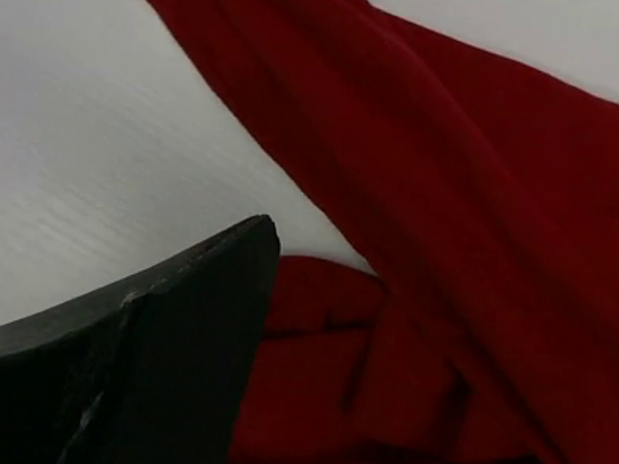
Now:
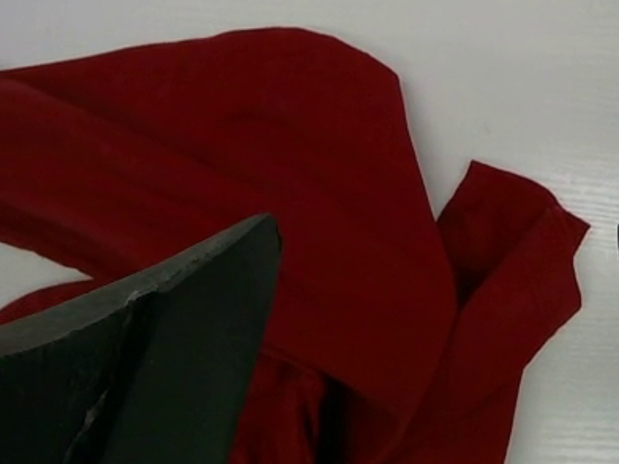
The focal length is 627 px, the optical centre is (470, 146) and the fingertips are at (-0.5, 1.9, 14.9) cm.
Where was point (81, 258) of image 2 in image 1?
[378, 252]
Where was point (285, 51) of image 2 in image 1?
out of view
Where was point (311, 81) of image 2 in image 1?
out of view
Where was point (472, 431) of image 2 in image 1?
out of view
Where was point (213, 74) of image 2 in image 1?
[597, 146]
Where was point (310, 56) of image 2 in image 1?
out of view
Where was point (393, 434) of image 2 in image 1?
out of view
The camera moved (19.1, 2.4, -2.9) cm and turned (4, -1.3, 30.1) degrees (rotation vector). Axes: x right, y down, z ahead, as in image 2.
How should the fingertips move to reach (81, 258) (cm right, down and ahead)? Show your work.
In image 1: (378, 252)
Lens distortion: small
Corrected for the turn = (378, 252) rotated by (-4, 1.3, -30.1) degrees = (468, 324)
Parallax in x = 468 - 81 = 387 px
Pixels from centre = 468 - 470 = -2 px
Depth = (focal length * move right - pixels from centre * move ahead) / parallax = (627 * 19.1 - (-2) * (-2.9)) / 387 = (11975.7 - 5.8) / 387 = 11969.9 / 387 = 30.9 cm
Right of the camera ≈ -19.4 cm
Down from the camera ≈ 5.6 cm
From the fingertips = (right, down, depth) - fingertips = (-19.4, 5.6, 30.9) - (-0.5, 1.9, 14.9) = (-18.9, 3.7, 16.0) cm
Between the fingers? no
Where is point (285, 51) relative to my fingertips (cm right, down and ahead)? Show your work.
In image 1: out of view, so can't triangulate
Depth by eye ≈ 31.7 cm
Right of the camera = (x - centre x) * depth / focal length = (285 - 470) * 31.7 / 627 = -9.4 cm
Down from the camera = (y - centre y) * depth / focal length = (51 - 146) * 31.7 / 627 = -4.8 cm
From the fingertips = (right, down, depth) - fingertips = (-9.4, -4.8, 31.7) - (-0.5, 1.9, 14.9) = (-8.9, -6.7, 16.8) cm
Between the fingers? no
